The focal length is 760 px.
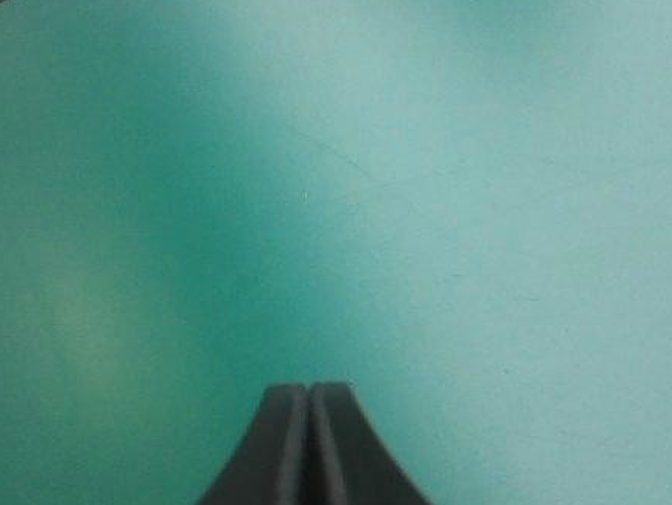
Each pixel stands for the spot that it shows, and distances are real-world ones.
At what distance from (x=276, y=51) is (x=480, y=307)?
246 millimetres

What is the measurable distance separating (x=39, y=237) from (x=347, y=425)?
48.6 cm

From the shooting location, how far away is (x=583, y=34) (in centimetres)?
50.2

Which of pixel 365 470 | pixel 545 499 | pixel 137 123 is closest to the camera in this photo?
pixel 365 470

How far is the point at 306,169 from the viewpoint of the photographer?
0.509 meters

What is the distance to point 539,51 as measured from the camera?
0.505m

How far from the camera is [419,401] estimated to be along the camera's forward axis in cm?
43.2

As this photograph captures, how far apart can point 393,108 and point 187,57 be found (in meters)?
0.171

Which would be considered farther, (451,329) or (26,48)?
(26,48)

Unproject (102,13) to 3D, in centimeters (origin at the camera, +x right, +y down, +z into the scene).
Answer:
(-19.1, -19.6, 61.2)

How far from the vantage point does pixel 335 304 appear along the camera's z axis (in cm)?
46.6

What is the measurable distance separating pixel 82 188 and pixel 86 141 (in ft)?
0.130

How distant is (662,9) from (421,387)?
0.947 feet

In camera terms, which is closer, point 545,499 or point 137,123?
point 545,499

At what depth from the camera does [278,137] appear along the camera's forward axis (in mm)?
524

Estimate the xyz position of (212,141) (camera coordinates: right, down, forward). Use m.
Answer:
(-0.088, -0.079, 0.536)

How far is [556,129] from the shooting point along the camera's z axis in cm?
47.9

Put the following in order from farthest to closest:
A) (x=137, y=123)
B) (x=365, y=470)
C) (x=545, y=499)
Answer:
(x=137, y=123) → (x=545, y=499) → (x=365, y=470)

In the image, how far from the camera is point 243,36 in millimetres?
568

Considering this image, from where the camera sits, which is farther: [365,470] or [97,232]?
[97,232]

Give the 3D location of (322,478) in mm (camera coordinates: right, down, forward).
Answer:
(-2, 27, 91)

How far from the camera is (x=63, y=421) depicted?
1.561 ft

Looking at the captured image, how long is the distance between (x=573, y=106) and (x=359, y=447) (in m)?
0.430
